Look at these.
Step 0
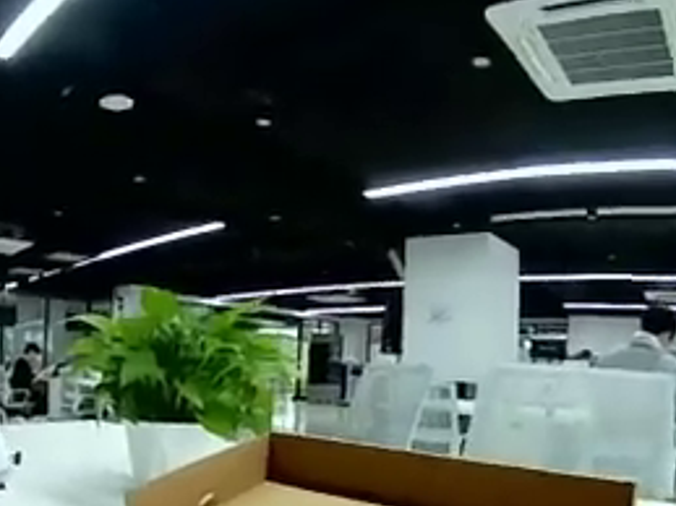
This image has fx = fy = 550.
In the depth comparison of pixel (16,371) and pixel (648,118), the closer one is pixel (648,118).
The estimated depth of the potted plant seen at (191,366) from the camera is 0.8 metres.
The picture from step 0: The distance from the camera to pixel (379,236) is 5.3 metres.
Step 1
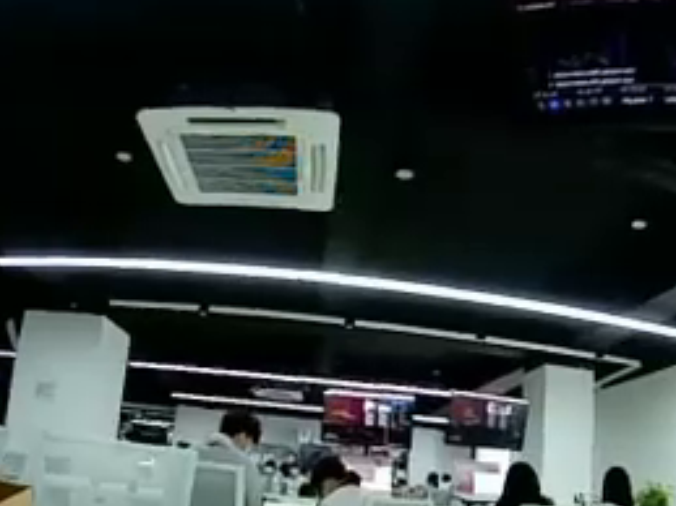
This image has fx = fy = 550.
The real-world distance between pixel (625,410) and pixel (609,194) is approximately 3.0 metres.
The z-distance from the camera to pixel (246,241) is 3.9 metres.
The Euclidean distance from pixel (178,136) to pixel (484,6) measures 1.5 metres.
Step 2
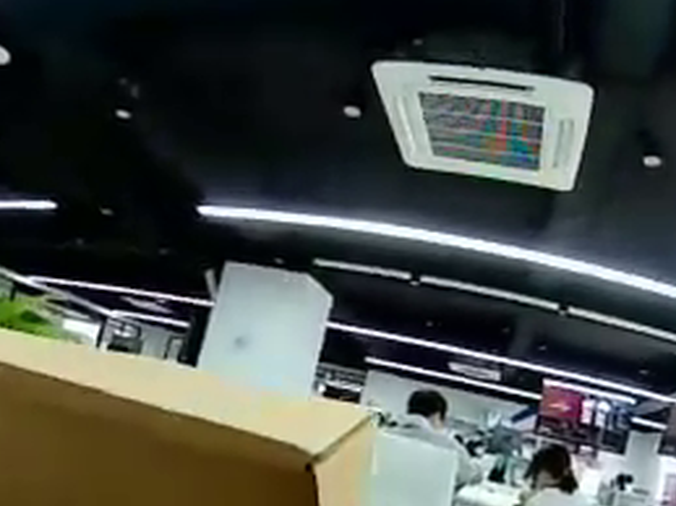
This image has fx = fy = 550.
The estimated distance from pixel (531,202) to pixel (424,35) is 1.4 metres.
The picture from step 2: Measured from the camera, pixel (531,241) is 3.8 metres away.
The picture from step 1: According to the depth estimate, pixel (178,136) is 2.6 metres from the camera.
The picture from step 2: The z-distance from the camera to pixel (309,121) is 3.2 metres.
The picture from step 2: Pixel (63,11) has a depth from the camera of 2.5 metres.
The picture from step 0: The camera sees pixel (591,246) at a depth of 5.1 metres.
